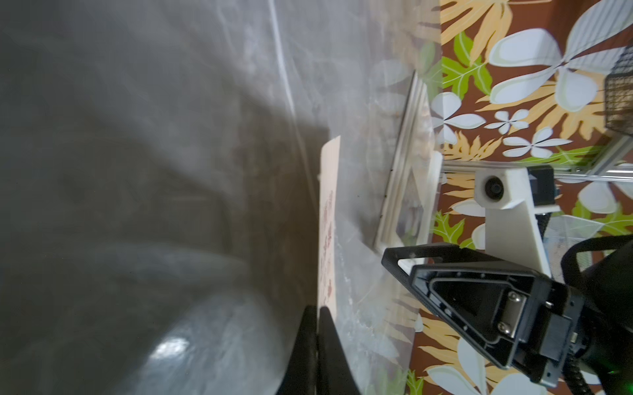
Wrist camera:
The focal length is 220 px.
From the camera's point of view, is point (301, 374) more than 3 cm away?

Yes.

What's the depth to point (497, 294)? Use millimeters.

156 mm.

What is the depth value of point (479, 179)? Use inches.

8 in.

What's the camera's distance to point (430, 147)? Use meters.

0.42 m.

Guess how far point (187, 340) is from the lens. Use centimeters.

8 cm.

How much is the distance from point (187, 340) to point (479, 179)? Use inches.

10 in.

